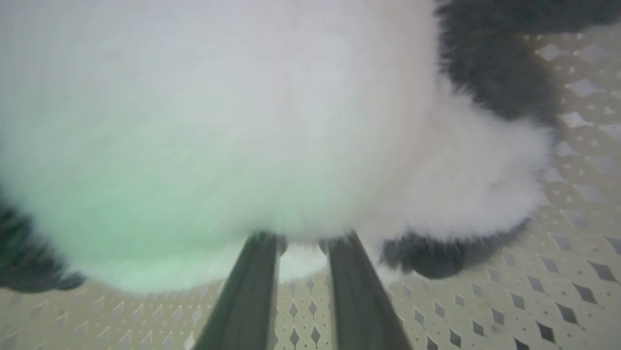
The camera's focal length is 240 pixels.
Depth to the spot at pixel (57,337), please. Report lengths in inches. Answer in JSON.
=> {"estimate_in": 5.0}
